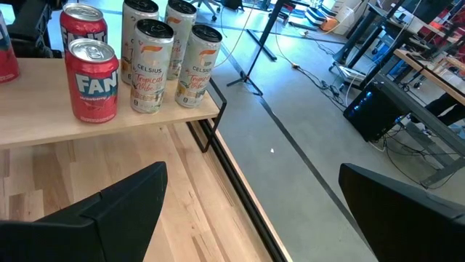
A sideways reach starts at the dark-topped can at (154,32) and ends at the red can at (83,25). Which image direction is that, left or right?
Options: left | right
left
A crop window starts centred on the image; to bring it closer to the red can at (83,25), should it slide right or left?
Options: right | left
left
